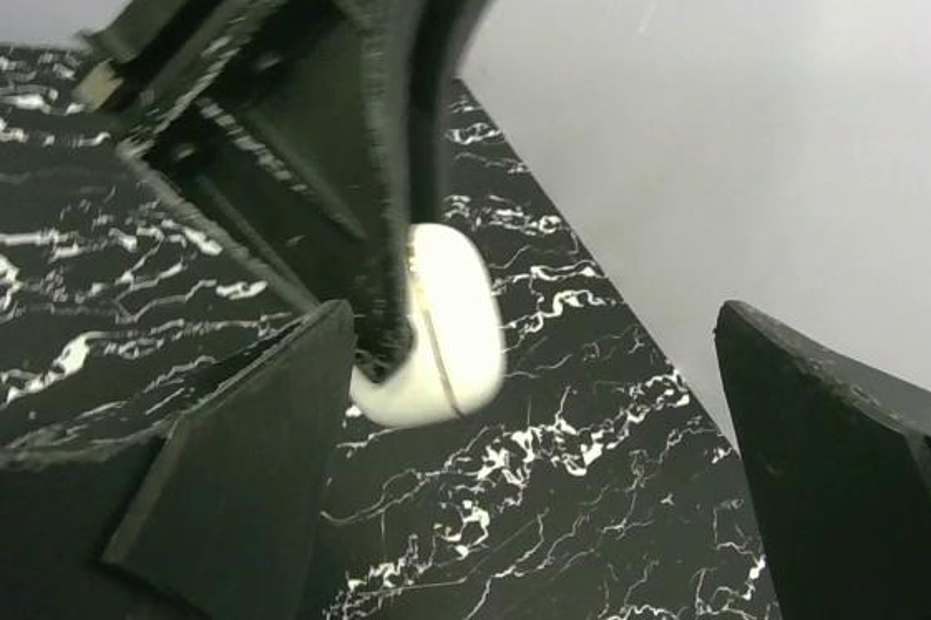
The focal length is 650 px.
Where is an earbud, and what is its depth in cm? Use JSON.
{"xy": [452, 372], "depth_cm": 16.6}
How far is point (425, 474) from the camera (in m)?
0.485
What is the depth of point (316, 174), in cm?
16.0
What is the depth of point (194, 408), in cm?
8.5
